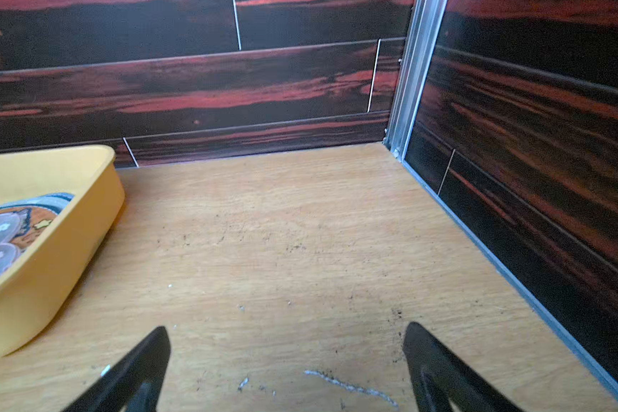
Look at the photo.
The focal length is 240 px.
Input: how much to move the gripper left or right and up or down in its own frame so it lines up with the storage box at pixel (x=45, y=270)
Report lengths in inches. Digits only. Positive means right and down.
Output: [-7.5, 1.8]
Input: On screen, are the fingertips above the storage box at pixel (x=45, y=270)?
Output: no
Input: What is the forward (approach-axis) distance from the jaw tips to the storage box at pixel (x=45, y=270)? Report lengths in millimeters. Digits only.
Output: 88
